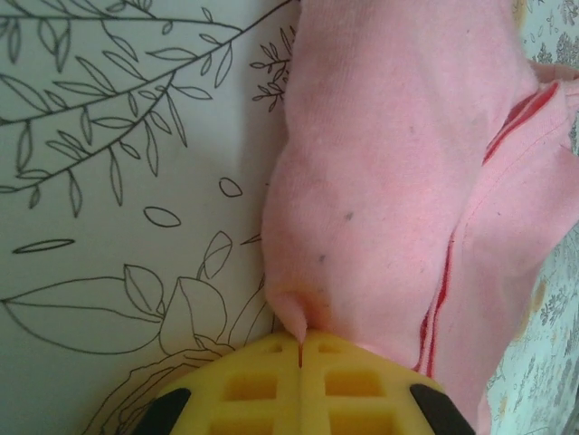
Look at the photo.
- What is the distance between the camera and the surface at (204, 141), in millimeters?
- It's roughly 69 mm from the lens.
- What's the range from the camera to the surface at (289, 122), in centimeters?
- The depth is 7.2 cm.
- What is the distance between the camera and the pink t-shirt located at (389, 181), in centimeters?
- The pink t-shirt located at (389, 181) sits about 7.9 cm away.
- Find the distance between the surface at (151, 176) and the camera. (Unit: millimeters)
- 64 mm.
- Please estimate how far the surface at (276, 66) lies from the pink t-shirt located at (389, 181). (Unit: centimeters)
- Looks like 3.6 cm.
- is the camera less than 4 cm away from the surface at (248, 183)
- No.
